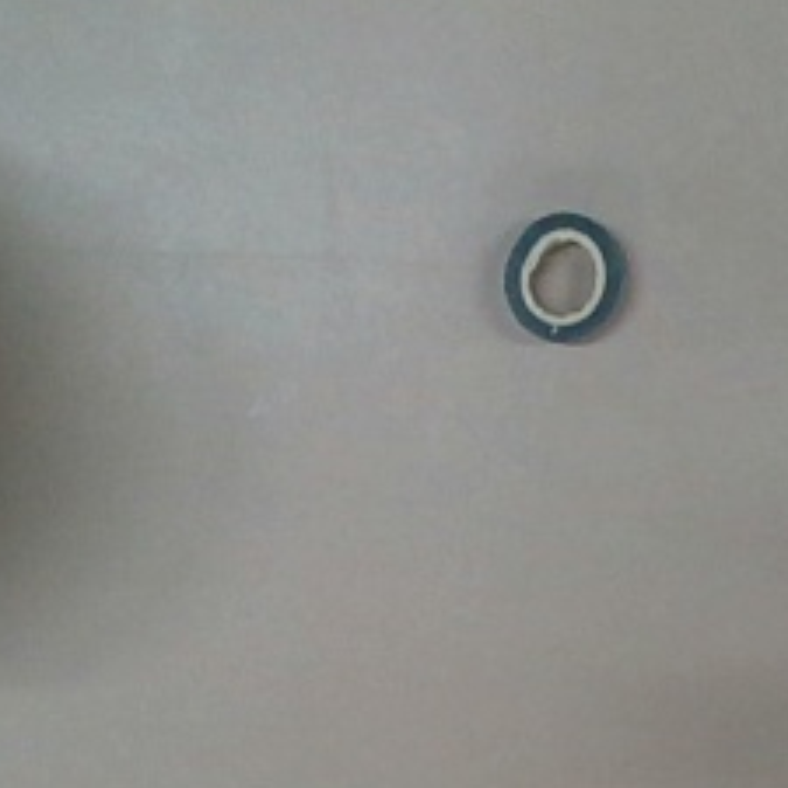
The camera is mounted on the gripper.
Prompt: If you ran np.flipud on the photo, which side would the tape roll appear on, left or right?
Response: right

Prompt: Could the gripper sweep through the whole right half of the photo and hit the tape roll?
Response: yes

